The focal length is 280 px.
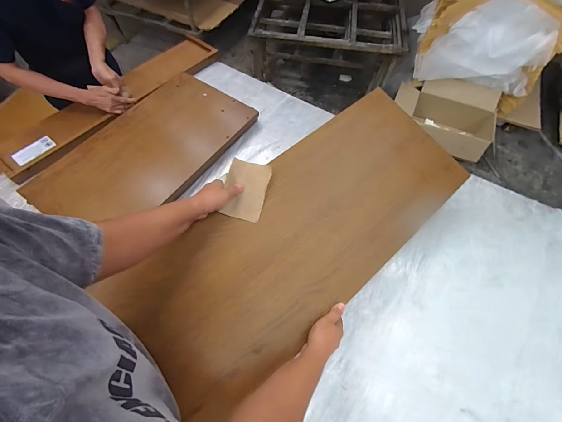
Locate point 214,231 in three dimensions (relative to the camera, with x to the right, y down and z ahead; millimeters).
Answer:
(-159, 50, 660)

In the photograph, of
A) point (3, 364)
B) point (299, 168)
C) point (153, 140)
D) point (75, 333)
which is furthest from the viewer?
point (153, 140)

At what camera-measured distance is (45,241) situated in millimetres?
333

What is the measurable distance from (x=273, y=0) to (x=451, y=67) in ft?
4.186

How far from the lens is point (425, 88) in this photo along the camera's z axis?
201.5cm

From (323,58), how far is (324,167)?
166.0 centimetres

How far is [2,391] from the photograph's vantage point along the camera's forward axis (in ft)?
0.607

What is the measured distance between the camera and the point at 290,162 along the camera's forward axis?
0.733 metres

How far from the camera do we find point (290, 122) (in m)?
1.118

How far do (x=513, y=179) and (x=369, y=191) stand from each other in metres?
1.783

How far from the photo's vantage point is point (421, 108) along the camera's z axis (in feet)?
6.911

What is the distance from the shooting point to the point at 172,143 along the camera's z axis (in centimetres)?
98.0

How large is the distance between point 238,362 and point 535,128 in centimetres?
249.8

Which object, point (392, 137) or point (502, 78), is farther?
point (502, 78)

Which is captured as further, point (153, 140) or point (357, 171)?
point (153, 140)

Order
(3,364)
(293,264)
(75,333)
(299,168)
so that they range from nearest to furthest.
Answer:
(3,364)
(75,333)
(293,264)
(299,168)

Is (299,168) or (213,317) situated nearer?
(213,317)

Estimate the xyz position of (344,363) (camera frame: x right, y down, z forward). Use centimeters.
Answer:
(15.7, 37.8, 68.9)

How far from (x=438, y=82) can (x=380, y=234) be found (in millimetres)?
1775

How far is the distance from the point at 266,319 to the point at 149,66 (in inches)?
45.48

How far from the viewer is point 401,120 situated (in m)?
0.844

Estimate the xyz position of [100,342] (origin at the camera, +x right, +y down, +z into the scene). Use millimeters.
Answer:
(-188, 137, 287)

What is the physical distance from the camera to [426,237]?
866mm
